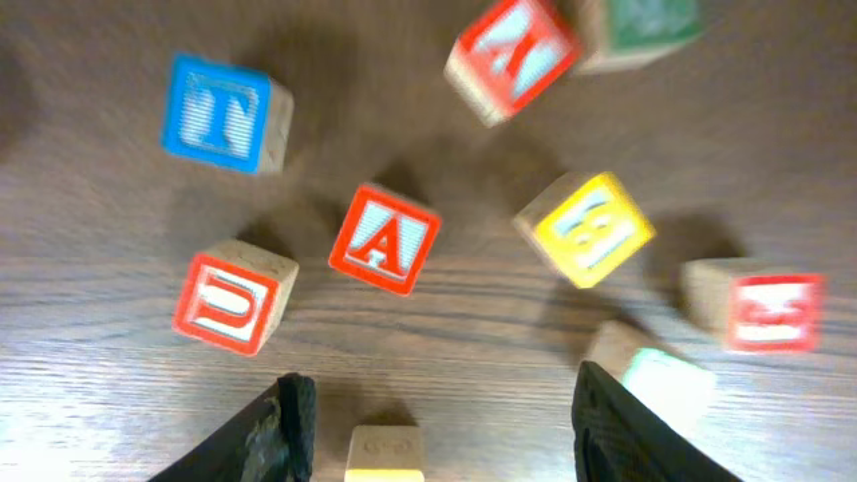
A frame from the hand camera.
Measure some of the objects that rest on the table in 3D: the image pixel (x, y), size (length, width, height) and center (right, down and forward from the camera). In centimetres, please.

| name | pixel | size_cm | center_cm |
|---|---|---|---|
| wooden block | [221, 115] | [3.4, 3.2, 3.1] | [-6.7, -4.3, 15.3] |
| wooden block | [236, 293] | [3.3, 3.3, 3.1] | [-6.8, 1.9, 16.4] |
| wooden block | [584, 226] | [3.5, 3.4, 3.1] | [5.5, -0.6, 16.5] |
| wooden block | [747, 304] | [3.4, 3.2, 3.1] | [12.8, 2.3, 17.4] |

